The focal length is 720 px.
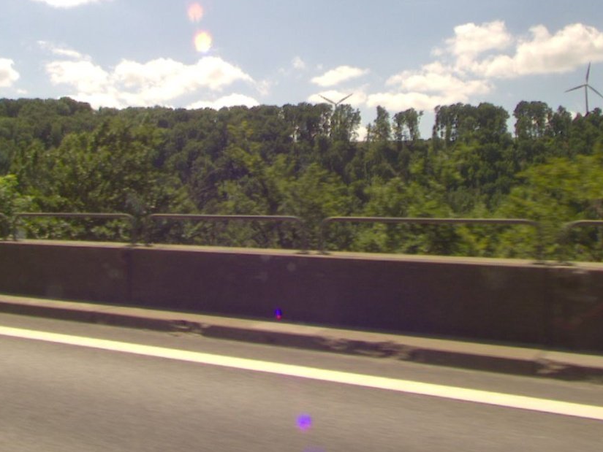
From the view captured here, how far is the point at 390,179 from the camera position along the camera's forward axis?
637 inches

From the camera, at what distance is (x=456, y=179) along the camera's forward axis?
1615 centimetres

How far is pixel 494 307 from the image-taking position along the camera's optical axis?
6982mm

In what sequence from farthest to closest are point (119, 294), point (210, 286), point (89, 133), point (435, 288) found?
point (89, 133)
point (119, 294)
point (210, 286)
point (435, 288)

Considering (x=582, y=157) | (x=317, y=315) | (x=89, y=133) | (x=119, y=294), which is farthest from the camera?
(x=89, y=133)

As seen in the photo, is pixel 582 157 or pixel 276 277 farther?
pixel 582 157

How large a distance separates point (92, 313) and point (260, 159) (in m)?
9.90

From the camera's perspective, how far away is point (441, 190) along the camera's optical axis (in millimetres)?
15752

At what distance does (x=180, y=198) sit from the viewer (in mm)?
17147

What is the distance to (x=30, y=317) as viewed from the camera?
8.84 meters

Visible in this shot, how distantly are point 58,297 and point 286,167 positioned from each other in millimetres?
9599

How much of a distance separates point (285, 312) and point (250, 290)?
0.51m

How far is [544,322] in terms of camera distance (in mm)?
6783

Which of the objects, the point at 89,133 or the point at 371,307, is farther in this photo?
the point at 89,133

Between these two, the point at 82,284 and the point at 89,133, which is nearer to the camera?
the point at 82,284

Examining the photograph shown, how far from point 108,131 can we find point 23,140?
9.11 meters

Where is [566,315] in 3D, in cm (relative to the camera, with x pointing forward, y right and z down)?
(668, 234, 77)

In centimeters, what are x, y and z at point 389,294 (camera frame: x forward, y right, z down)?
(747, 88, 67)

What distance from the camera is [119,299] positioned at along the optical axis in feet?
29.9

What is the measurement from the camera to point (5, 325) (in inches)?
328

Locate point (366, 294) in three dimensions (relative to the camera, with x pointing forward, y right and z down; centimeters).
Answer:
(757, 66, 68)

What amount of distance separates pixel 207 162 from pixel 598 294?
1378 cm

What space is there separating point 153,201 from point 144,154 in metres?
1.13
